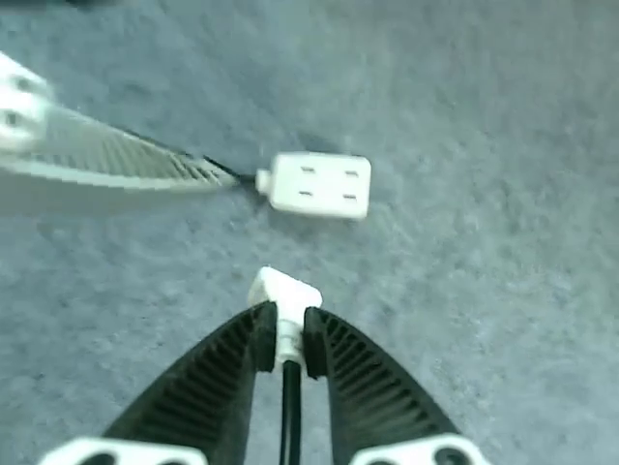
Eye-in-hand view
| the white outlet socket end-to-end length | 0.057 m |
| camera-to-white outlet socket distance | 0.214 m |
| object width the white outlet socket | 0.032 m |
